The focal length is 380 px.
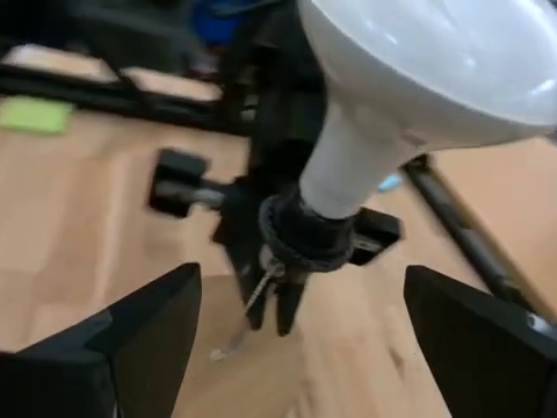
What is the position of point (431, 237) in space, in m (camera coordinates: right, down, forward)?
(0.247, 0.046, 0.611)

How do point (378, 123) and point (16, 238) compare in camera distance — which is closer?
point (378, 123)

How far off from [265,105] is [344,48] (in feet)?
0.520

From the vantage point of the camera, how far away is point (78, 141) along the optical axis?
1.629 ft

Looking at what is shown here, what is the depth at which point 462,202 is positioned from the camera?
722mm

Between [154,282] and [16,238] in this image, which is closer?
[154,282]

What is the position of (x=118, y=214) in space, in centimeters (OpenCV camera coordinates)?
(-18.6, 0.6, 43.0)

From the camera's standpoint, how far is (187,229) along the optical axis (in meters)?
0.449

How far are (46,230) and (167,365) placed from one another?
374 mm

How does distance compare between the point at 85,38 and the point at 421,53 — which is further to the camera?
the point at 85,38

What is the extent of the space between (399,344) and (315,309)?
10.6cm

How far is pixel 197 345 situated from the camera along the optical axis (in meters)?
0.344

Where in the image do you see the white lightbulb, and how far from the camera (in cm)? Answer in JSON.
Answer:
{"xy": [441, 81], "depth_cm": 11.6}

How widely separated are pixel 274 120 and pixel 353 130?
0.112 metres

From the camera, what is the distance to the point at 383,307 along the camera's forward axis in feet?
1.519

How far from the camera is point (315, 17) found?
12.3cm

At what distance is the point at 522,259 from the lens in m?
0.639

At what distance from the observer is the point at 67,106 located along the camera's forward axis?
539 millimetres
